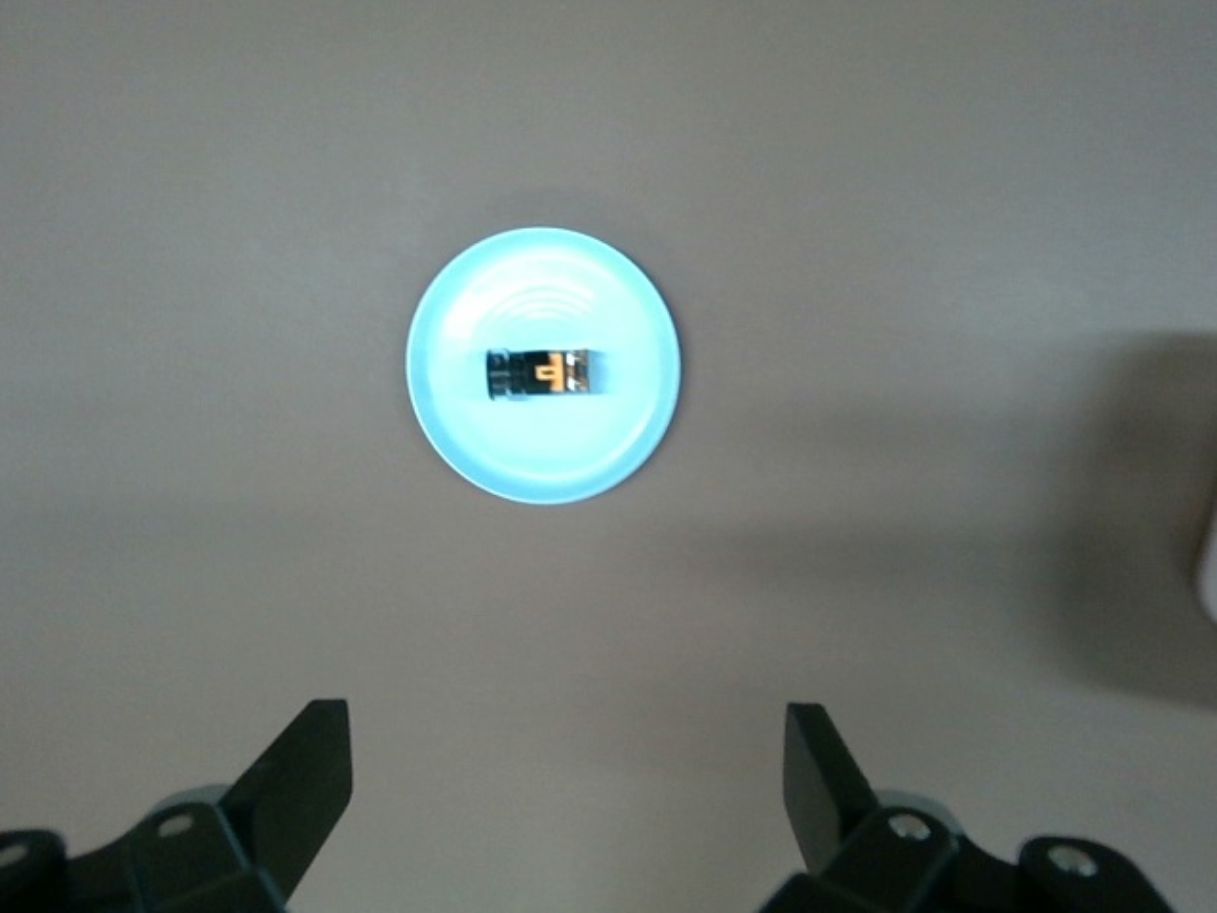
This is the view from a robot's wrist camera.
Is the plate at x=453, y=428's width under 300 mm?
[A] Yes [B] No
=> A
